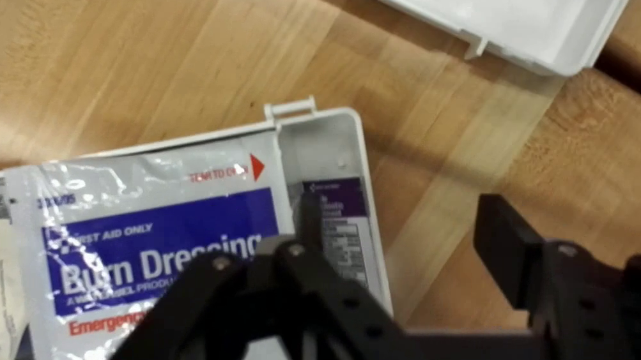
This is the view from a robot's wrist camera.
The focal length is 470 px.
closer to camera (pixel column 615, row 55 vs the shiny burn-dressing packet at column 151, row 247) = The shiny burn-dressing packet at column 151, row 247.
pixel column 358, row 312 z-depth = 0.091 m.
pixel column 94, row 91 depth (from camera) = 0.229 m.
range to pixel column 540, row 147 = 0.223 m.
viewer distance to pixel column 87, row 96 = 0.230 m.
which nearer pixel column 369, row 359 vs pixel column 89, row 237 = Pixel column 369, row 359.
